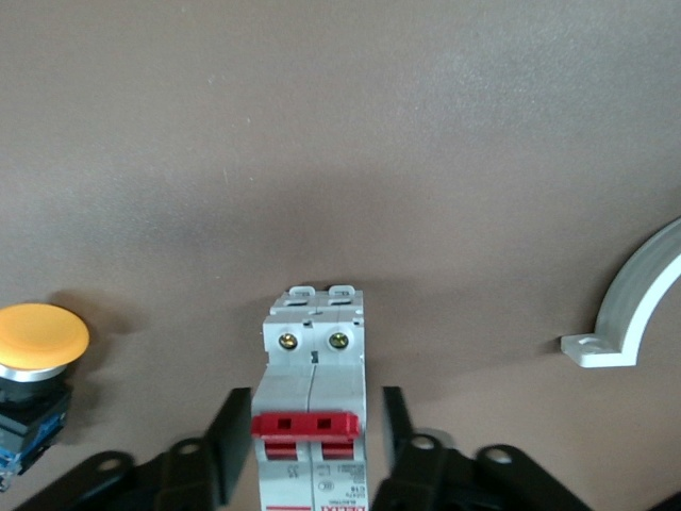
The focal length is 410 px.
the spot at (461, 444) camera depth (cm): 20
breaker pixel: (314, 393)
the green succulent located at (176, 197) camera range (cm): Green succulent not visible.
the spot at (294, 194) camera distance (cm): 17
